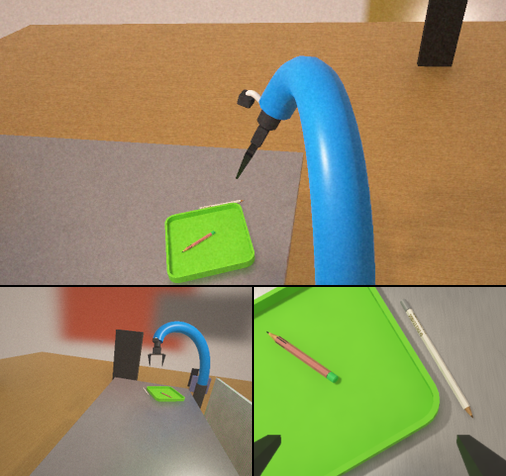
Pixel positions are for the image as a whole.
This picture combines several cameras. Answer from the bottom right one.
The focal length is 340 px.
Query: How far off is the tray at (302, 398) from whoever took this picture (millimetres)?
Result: That's 350 mm.
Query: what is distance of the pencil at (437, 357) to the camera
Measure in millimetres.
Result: About 334 mm.
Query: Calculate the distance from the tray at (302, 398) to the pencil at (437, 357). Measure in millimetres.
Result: About 141 mm, straight-line.
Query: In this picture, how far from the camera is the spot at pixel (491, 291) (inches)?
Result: Its depth is about 13.7 in.
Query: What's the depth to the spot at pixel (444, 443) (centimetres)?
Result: About 32.1 cm from the camera.
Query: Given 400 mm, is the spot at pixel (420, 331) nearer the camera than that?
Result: yes
